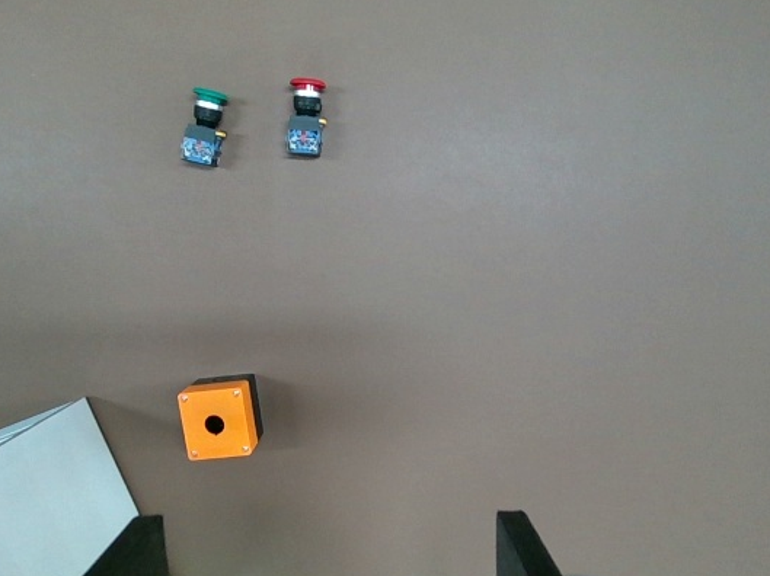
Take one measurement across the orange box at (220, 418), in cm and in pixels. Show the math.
Actual size ~ 8.9 cm
Endpoints: (215, 378), (226, 457)
Size in pixels = sqrt((226 - 215)**2 + (457 - 378)**2) = 80 px
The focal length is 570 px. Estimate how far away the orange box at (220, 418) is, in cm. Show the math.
Distance = focal length * actual size / size in pixels = 570 * 8.9 / 80 = 63.4 cm
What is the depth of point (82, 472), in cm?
62.6
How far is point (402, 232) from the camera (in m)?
0.640
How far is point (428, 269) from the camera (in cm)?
64.5
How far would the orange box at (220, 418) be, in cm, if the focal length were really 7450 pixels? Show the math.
Distance = focal length * actual size / size in pixels = 7450 * 8.9 / 80 = 828.8 cm
